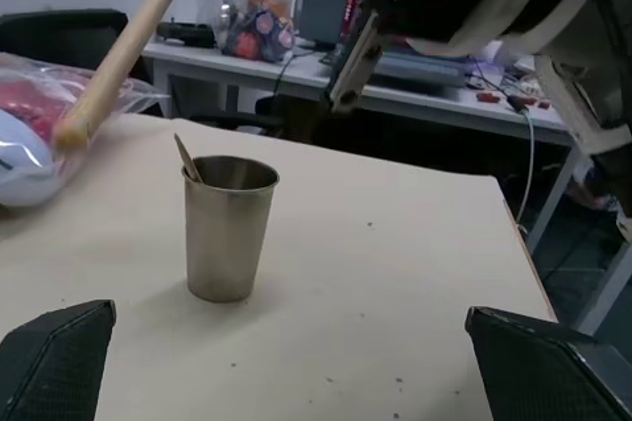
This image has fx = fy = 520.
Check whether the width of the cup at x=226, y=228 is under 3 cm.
no
